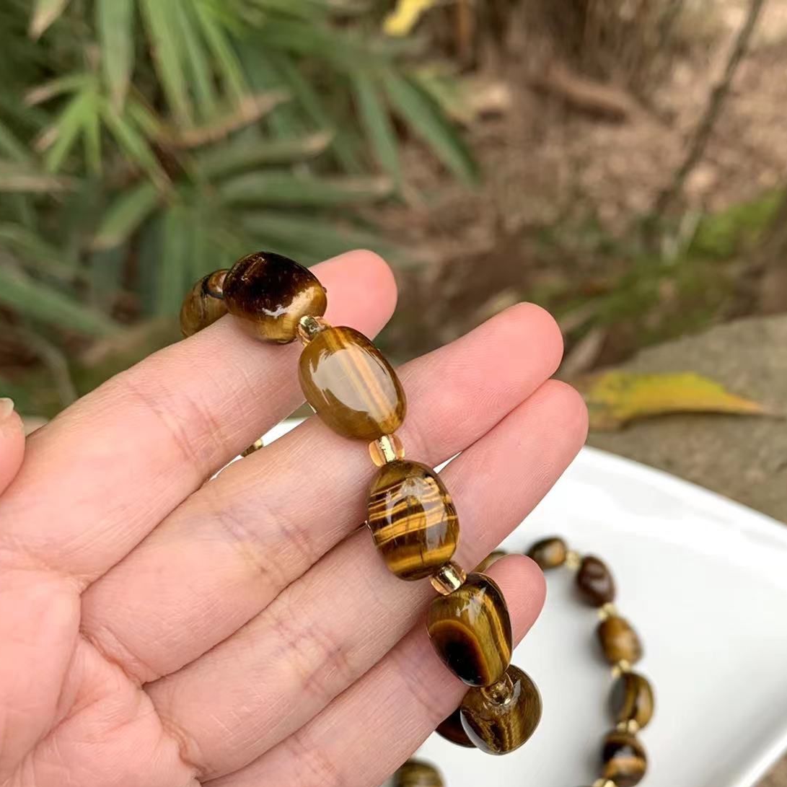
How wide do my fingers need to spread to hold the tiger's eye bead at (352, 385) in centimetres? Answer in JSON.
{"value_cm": 1.2}
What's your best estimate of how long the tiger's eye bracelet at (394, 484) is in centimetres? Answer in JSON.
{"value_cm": 7.9}
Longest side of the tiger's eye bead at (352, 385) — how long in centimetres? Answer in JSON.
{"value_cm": 1.7}
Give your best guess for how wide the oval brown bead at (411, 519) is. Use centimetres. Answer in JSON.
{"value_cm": 1.2}
